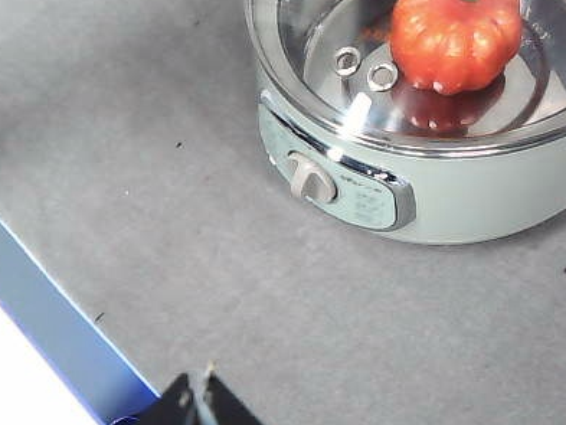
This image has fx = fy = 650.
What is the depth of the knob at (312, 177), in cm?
40.0
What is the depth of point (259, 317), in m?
0.471
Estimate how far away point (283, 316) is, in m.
0.467
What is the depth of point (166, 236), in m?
0.514
